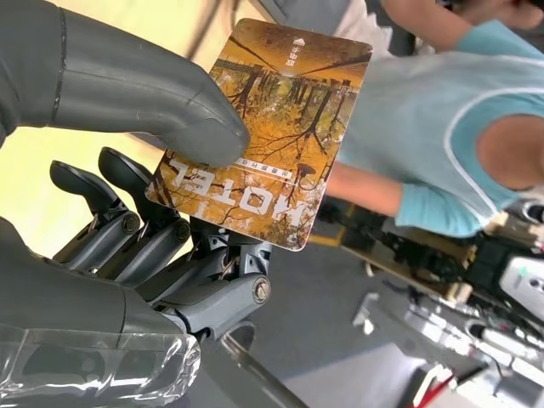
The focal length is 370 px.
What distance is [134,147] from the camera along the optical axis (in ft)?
1.26

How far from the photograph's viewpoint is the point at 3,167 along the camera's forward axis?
30.1 cm

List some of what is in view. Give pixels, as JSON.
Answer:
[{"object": "card", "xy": [276, 128]}]

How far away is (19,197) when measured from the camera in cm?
32.0

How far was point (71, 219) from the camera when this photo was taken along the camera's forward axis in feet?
1.19
